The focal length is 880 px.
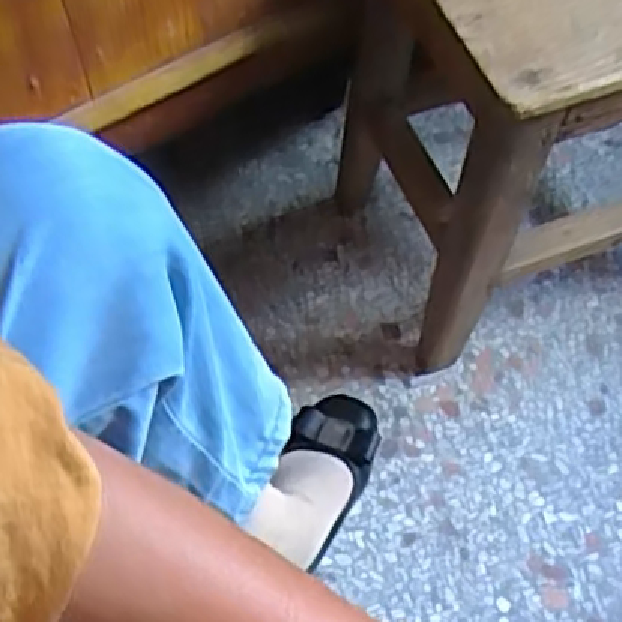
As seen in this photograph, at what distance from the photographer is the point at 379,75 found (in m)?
0.738

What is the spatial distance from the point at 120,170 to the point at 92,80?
286mm

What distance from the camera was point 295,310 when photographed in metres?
0.826

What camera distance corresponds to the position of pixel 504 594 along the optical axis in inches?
27.77

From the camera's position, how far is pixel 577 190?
91.9cm

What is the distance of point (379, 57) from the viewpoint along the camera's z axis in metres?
0.723

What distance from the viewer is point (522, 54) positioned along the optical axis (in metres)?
0.527

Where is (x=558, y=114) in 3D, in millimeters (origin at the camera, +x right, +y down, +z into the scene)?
(147, -117, 529)

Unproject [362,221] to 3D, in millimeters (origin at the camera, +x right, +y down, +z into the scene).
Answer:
(52, -90, 894)

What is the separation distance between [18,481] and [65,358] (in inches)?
3.37

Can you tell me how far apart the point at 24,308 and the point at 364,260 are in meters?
0.557

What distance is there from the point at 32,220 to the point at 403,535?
490mm

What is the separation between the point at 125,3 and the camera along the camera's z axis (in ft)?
1.965

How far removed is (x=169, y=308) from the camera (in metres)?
0.366

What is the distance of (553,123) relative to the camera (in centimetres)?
53.6

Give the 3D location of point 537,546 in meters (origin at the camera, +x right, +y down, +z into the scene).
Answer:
(0.187, 0.195, 0.726)
